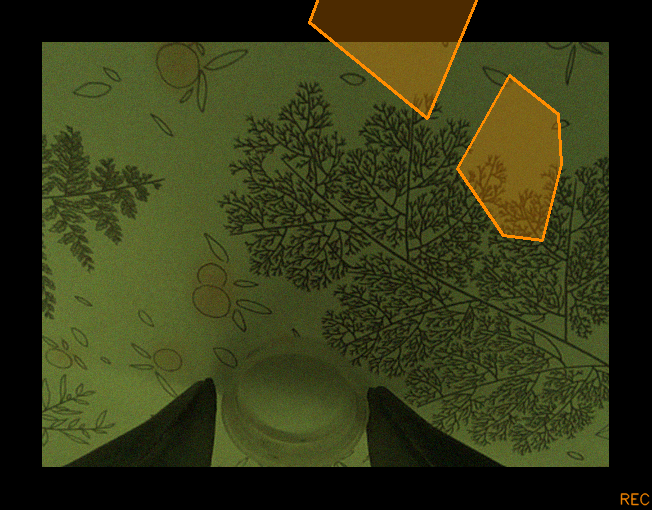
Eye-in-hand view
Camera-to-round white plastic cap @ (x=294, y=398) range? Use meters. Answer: 0.151
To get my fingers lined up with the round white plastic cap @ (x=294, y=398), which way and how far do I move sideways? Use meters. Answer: right 0.001
